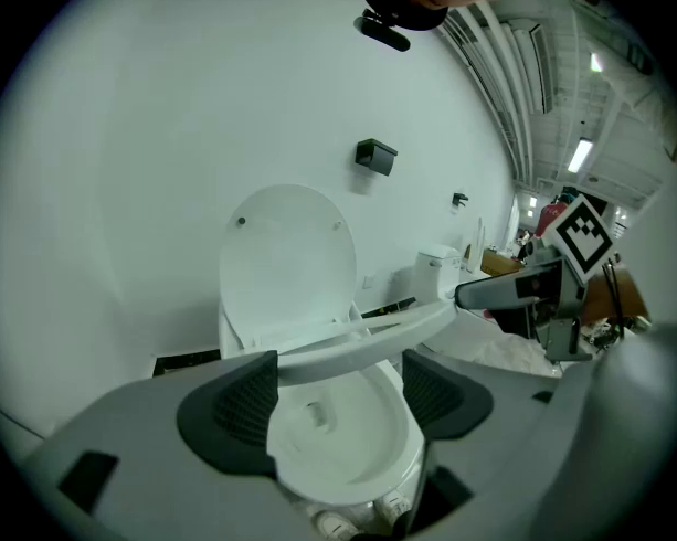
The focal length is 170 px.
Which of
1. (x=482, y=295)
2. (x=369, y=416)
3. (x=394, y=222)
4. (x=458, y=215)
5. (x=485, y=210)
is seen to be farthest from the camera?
(x=485, y=210)

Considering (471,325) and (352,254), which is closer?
(352,254)

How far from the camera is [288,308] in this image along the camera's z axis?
16.87 inches

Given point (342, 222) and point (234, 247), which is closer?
point (234, 247)

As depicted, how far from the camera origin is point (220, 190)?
0.490 metres

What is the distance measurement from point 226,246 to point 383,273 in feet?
3.212

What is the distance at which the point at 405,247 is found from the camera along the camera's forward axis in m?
1.154

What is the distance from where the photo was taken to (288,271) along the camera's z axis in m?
0.415

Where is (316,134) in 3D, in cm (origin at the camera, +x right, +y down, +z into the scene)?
(-9.1, -56.3, 57.1)

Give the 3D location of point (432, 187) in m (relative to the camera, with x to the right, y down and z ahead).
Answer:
(0.698, -0.624, 1.070)

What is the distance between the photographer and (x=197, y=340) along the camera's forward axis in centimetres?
62.2

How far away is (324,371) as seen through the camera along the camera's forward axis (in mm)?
85

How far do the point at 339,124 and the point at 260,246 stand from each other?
0.660m

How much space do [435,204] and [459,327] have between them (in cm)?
92.9

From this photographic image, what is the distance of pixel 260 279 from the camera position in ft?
1.235

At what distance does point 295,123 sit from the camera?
0.515 meters

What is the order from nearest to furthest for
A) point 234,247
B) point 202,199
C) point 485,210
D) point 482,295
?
point 482,295 → point 234,247 → point 202,199 → point 485,210

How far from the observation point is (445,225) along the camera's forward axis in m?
1.366

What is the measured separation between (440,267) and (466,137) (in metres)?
1.406

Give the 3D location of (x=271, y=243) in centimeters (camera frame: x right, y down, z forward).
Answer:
(-16.0, -6.5, 37.7)

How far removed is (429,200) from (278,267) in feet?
3.924

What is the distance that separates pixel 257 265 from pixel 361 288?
30.93 inches

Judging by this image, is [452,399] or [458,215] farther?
[458,215]
